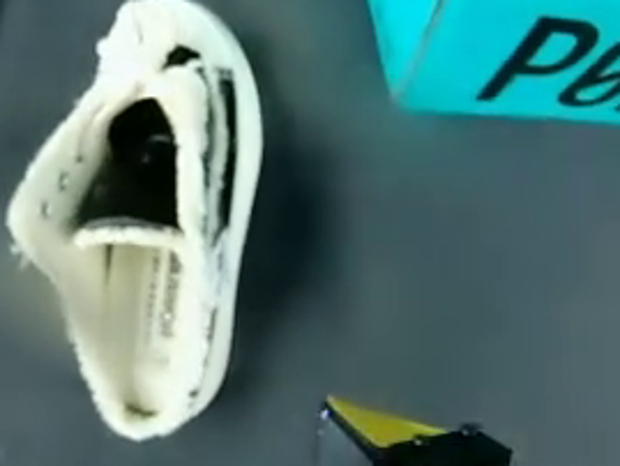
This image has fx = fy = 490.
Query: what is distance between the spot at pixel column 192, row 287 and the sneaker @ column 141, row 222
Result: The distance separating the spot at pixel column 192, row 287 and the sneaker @ column 141, row 222 is roughly 0.038m.
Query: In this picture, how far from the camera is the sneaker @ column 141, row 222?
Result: The sneaker @ column 141, row 222 is at a depth of 0.217m.
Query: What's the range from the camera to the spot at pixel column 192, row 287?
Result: Along the camera's viewing axis, the spot at pixel column 192, row 287 is 0.219m out.
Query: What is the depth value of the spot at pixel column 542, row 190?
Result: The estimated depth of the spot at pixel column 542, row 190 from the camera is 0.310m.
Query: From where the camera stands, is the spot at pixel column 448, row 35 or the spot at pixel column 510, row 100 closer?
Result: Out of the spot at pixel column 448, row 35 and the spot at pixel column 510, row 100, closest to the camera is the spot at pixel column 448, row 35.
